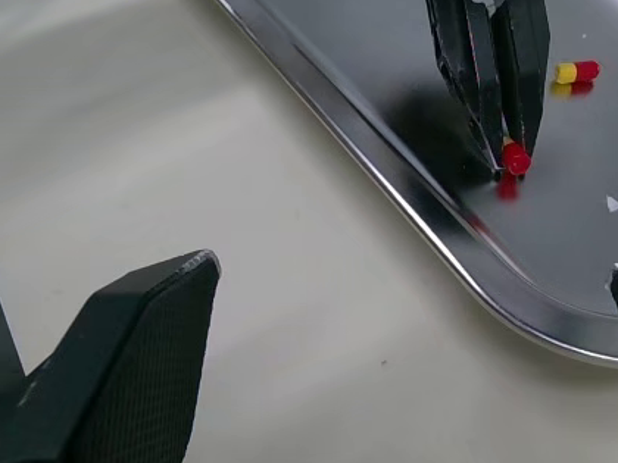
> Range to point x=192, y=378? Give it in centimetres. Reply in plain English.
Estimated at 9.0 centimeters.
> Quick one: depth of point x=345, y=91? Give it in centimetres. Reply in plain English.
I'd estimate 22.4 centimeters.
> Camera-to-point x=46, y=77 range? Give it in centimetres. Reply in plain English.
The camera is 24.9 centimeters from point x=46, y=77.
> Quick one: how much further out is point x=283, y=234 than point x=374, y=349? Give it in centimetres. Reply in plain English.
by 2.7 centimeters
